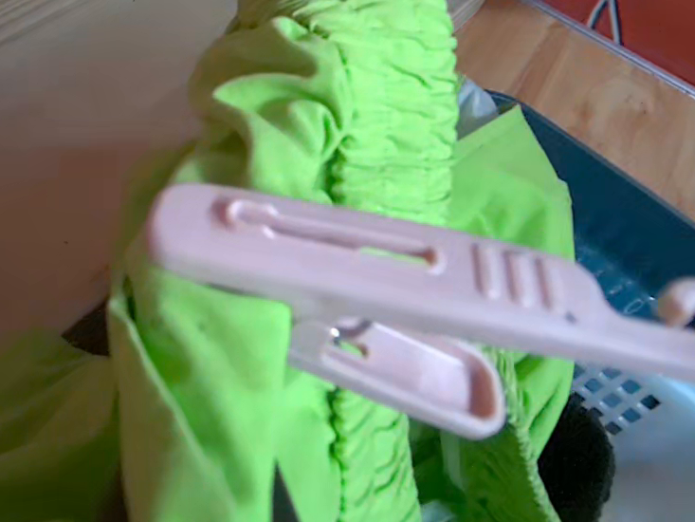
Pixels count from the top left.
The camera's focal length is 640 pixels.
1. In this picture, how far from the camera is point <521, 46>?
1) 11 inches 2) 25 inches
2
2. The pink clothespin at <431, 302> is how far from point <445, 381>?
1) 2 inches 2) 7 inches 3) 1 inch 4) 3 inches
3
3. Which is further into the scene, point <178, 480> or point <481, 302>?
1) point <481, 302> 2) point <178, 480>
1
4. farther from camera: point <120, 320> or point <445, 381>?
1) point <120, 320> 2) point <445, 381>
2
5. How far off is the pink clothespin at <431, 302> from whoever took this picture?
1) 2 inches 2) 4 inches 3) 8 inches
2
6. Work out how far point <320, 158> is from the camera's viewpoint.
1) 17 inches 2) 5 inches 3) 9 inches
2
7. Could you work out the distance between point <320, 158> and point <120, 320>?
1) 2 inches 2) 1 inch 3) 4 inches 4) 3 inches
1
